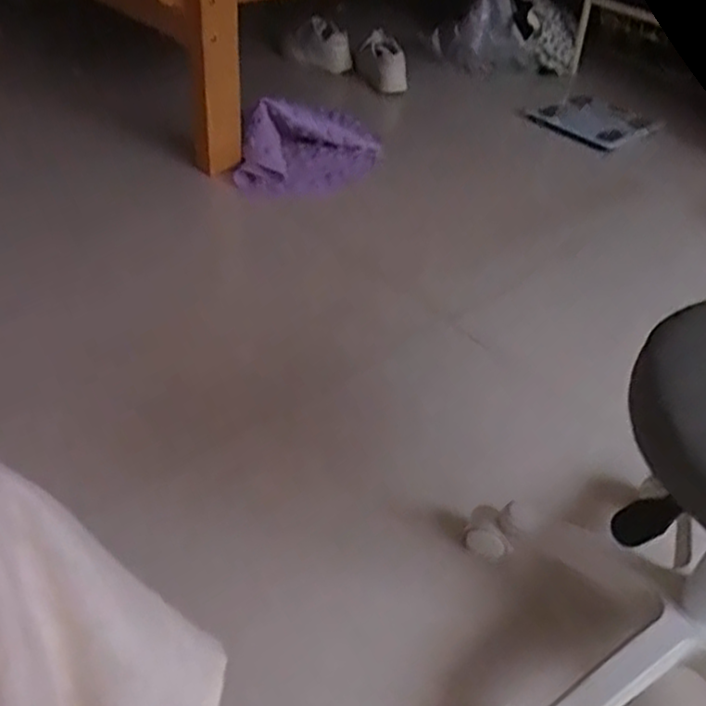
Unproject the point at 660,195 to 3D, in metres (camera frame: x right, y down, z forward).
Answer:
(0.642, -0.328, 1.519)

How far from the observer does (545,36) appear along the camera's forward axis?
1949 mm

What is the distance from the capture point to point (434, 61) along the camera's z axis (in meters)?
1.92

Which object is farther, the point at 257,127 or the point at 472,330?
the point at 257,127

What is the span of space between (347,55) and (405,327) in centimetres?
99.2

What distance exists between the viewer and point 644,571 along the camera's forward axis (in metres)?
0.72

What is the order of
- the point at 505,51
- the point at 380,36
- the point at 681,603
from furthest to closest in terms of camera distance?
the point at 505,51 > the point at 380,36 > the point at 681,603

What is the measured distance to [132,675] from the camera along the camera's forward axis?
0.42 metres

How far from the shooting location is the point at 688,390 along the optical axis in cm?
49.6

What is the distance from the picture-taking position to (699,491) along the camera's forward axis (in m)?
0.48

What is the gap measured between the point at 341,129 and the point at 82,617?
4.481 feet

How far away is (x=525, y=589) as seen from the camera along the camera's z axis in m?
0.77

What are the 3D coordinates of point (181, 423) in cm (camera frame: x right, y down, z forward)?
(-23.9, 9.8, 100.9)

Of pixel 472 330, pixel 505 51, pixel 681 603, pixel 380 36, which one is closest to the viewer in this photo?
pixel 681 603

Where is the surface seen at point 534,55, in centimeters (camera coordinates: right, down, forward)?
(49.0, -80.5, 196.5)

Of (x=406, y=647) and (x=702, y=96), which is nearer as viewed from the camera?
(x=406, y=647)

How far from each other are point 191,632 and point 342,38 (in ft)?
5.37

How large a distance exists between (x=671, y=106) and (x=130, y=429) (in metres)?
1.55

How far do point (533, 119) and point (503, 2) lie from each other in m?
0.39

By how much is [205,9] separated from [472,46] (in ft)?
2.95

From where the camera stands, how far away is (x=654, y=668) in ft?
2.14

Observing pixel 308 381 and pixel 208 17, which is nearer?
pixel 308 381

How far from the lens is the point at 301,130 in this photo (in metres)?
1.52
